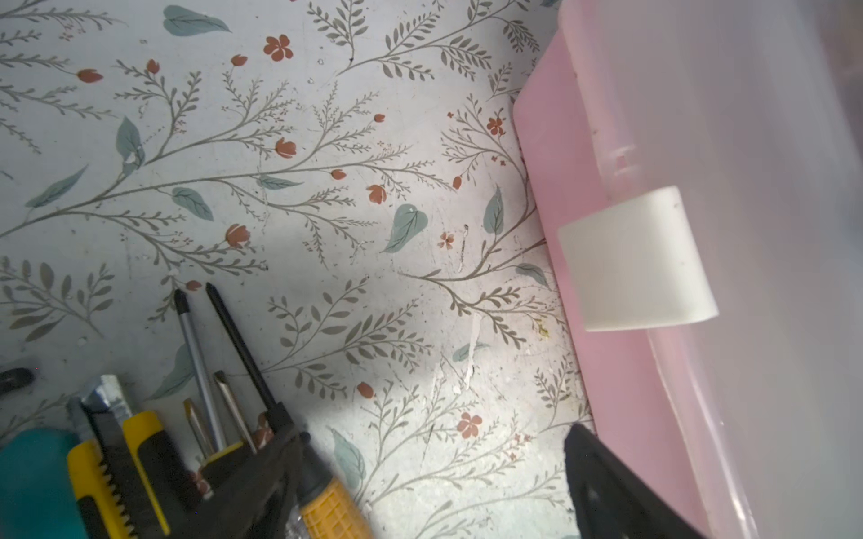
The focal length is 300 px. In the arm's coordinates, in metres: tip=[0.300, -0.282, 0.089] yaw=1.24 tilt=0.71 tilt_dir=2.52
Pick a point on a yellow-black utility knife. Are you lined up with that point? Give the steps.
Yellow-black utility knife: pixel (117, 457)
Going straight down, the gripper lands at: (395, 398)
Gap right in the picture ≈ -0.120 m
Gap up in the picture ≈ -0.016 m
Picture right, in the arm's axes = (cos(yaw), sin(yaw)) = (cos(1.24), sin(1.24)) = (0.325, 0.946)
Picture up, in the arm's axes = (-sin(yaw), cos(yaw)) = (-0.946, 0.325)
Move = gap right × picture right + gap up × picture up = -0.120 × (0.325, 0.946) + (-0.016) × (-0.946, 0.325) = (-0.024, -0.119) m
Target = tip + move = (0.300, -0.282) + (-0.024, -0.119) = (0.276, -0.401) m
Length of the move = √((-0.024)² + (-0.119)²) = 0.121 m
Lined up (within 0.02 m)? 0.121 ≥ 0.02, so no
